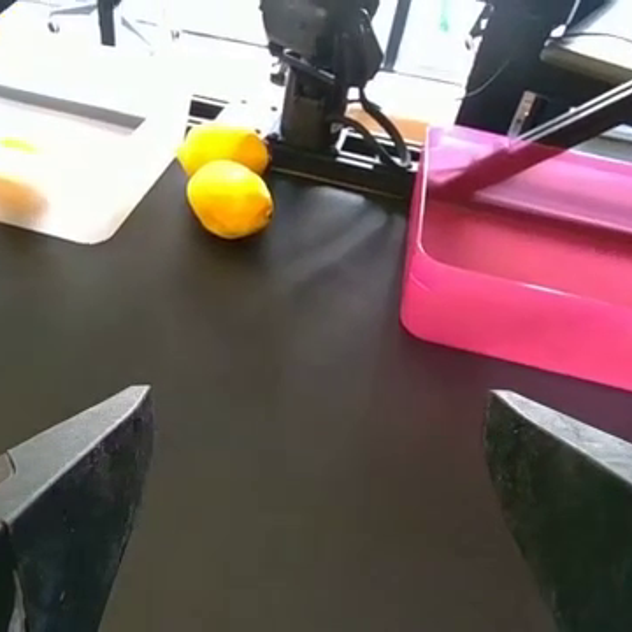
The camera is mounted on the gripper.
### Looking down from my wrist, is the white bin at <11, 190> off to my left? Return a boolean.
True

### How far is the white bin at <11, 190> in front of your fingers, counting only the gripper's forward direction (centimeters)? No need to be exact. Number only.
29

